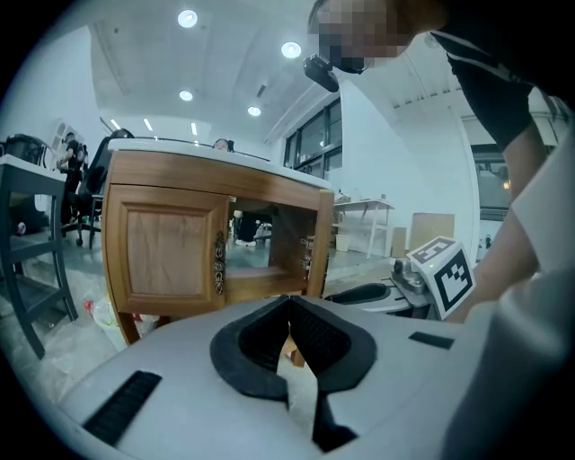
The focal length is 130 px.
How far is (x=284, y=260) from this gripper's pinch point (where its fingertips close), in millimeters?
501

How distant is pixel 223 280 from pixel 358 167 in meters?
3.009

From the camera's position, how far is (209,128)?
4299 millimetres

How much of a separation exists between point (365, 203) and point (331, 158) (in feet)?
8.168

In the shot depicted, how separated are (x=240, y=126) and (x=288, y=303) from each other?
6.962m

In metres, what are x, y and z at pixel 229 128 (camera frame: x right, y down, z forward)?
(-2.582, -4.212, 4.752)

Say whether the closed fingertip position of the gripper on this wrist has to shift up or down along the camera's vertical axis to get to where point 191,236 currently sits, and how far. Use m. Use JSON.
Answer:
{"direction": "up", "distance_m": 0.033}

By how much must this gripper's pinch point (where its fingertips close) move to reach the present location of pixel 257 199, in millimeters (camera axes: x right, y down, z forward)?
(-84, -120, 199)

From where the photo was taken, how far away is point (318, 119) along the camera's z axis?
12.941 ft

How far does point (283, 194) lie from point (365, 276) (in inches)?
48.99

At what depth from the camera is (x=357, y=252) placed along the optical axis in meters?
2.010

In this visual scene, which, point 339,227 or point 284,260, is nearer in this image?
point 284,260

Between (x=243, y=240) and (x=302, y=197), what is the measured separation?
59.80 inches

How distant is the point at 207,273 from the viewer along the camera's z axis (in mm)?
259

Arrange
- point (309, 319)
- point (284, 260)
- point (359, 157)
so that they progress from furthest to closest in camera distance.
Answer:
point (359, 157), point (284, 260), point (309, 319)

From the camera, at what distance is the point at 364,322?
61 mm

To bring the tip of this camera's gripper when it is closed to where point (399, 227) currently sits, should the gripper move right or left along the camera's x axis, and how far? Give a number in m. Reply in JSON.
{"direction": "right", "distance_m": 1.684}

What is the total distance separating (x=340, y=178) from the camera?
3256mm

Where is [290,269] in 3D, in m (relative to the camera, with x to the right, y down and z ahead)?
(0.003, 0.176, 0.550)

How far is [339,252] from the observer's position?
1981 mm

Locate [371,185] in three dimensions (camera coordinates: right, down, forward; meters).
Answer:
(1.518, -0.776, 2.237)

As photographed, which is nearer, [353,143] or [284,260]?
[284,260]

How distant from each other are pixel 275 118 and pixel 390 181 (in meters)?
5.157

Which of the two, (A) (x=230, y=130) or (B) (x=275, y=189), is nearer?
(B) (x=275, y=189)

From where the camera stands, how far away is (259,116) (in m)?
4.557

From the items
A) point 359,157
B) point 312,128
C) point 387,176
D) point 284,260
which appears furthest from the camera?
point 312,128

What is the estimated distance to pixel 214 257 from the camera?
0.865 feet
